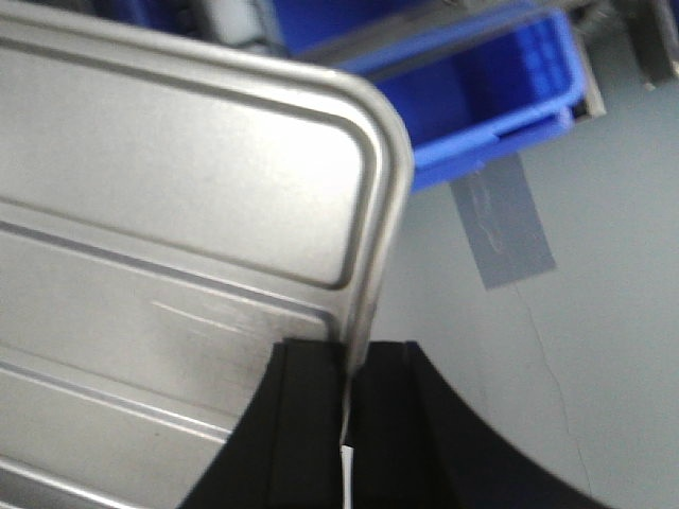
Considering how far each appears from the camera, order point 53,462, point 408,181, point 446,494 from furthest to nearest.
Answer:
point 53,462 → point 408,181 → point 446,494

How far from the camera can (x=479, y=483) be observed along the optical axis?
6.5cm

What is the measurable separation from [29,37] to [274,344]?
3.52 inches

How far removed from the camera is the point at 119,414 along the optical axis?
0.143m

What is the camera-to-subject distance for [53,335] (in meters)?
0.142

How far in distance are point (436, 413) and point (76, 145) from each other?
10.1 centimetres

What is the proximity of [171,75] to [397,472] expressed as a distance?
0.309ft

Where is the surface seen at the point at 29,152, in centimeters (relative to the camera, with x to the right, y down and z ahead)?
(-7.4, -2.1, 12.7)

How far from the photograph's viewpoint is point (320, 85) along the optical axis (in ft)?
0.369

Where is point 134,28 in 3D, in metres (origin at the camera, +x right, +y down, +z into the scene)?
(-0.045, -0.047, 0.118)

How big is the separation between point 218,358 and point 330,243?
0.139 feet

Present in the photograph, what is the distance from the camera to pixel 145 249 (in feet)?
0.423

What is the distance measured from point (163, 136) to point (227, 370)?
0.195ft

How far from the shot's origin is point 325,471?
7.1 centimetres

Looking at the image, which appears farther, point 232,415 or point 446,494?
point 232,415

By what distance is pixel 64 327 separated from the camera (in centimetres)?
14.0

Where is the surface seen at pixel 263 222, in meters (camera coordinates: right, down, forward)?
(-0.017, -0.004, 0.122)

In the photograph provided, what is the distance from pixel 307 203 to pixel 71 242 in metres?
0.062

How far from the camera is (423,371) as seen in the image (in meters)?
0.097

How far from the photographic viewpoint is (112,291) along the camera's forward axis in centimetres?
13.4

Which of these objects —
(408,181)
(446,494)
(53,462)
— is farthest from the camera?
(53,462)

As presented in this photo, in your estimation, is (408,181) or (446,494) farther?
(408,181)
